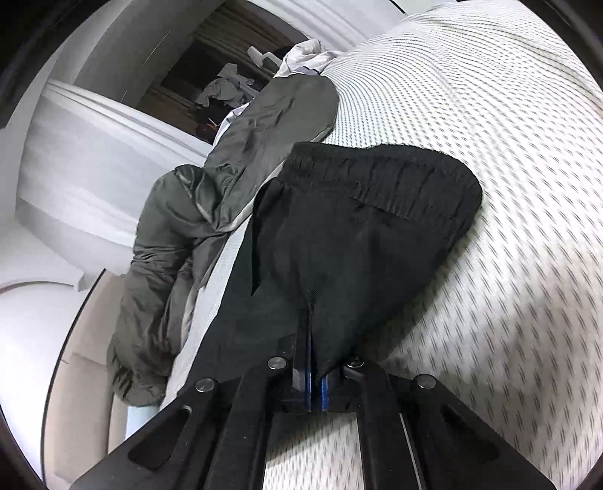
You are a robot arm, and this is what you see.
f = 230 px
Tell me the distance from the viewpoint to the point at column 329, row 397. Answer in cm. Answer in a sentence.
In this image, the depth of the point at column 329, row 397 is roughly 7.0 cm.

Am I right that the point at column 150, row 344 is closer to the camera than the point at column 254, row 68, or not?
Yep.

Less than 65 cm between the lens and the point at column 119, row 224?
Nope.

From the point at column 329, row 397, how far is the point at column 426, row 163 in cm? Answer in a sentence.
The segment joining the point at column 329, row 397 and the point at column 426, row 163 has a length of 13.5 cm.

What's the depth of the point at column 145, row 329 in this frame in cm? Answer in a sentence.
The z-distance from the camera to the point at column 145, row 329 is 62.5 cm.

